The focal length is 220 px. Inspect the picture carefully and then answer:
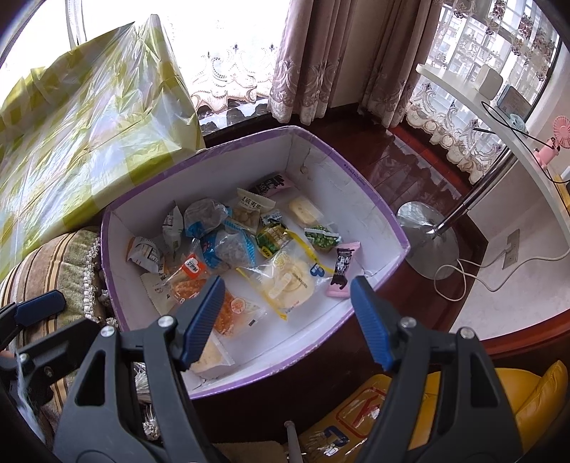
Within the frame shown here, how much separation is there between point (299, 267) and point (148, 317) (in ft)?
0.672

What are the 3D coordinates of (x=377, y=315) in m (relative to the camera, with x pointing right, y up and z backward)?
(0.037, -0.038, -0.079)

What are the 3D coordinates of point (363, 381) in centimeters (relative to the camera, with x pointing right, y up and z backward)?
(26.4, -56.0, -58.2)

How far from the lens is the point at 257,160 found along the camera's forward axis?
1.065ft

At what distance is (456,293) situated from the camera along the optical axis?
0.766 metres

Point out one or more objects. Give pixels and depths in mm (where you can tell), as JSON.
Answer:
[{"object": "pink candy bar", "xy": [342, 272], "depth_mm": 289}, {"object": "yellow strip", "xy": [289, 281], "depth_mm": 262}, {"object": "orange tiger-stripe cake pack", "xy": [200, 289]}, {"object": "purple-rimmed white box", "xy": [356, 189], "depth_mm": 279}, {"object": "green checked plastic cloth", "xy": [82, 118]}]

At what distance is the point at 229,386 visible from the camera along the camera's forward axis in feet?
0.450

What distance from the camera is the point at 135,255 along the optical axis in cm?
23.4

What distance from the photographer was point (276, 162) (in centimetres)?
35.3

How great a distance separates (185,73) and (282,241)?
37.55 inches

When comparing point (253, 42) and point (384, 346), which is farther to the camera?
point (253, 42)

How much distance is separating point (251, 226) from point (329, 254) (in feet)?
0.407

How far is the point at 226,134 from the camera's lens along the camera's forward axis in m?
1.108

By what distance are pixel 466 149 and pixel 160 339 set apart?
62.76 inches

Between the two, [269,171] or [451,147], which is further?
[451,147]

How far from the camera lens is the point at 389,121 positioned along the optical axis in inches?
48.70

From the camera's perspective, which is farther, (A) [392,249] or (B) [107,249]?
(A) [392,249]

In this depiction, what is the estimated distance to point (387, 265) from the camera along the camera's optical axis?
0.849 feet
